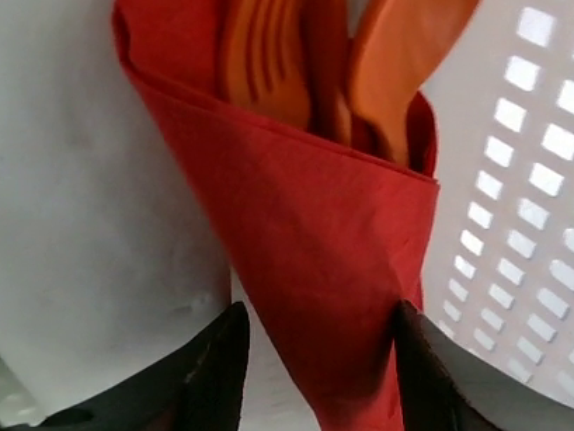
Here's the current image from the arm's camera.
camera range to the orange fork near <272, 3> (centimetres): 8.8
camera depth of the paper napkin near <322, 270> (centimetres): 10.9
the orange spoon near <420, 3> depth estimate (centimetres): 9.3
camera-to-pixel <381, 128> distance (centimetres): 10.4
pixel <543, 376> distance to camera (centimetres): 14.6
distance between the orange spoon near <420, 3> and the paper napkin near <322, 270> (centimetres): 5.2
